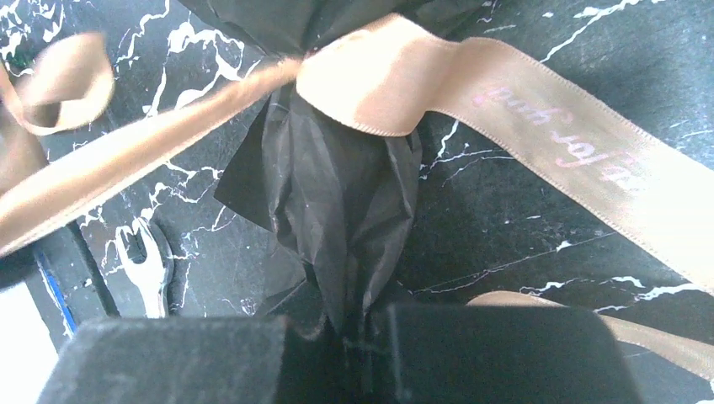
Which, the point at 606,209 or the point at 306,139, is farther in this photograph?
the point at 606,209

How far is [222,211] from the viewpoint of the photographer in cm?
19.2

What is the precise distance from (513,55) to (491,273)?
0.236 feet

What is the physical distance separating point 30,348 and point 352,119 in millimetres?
494

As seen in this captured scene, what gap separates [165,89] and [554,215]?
0.194m

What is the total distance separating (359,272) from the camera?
8.1cm

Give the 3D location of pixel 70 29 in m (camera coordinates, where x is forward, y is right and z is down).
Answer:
(0.225, -0.179, -0.110)

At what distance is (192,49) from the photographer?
0.581 feet

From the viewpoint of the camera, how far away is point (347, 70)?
0.083 meters

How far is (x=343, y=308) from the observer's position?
0.076 meters

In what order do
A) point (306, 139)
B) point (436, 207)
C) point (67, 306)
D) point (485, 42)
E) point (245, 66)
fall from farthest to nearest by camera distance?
point (67, 306) → point (245, 66) → point (436, 207) → point (485, 42) → point (306, 139)

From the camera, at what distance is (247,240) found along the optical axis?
0.616ft

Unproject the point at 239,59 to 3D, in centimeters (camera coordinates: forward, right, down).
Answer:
(16.4, -5.3, -6.6)

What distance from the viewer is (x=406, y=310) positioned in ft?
0.116

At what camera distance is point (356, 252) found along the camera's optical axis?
0.273ft

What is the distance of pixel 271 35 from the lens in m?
0.087

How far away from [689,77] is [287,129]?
0.104 meters

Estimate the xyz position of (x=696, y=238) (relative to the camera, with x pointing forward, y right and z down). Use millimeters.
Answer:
(99, 93, 9)

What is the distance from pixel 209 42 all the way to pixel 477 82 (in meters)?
0.128

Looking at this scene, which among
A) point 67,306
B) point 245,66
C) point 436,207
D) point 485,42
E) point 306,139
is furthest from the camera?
point 67,306

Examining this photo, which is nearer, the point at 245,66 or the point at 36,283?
the point at 245,66

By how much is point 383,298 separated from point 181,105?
0.538 ft

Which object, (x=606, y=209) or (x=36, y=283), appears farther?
(x=36, y=283)
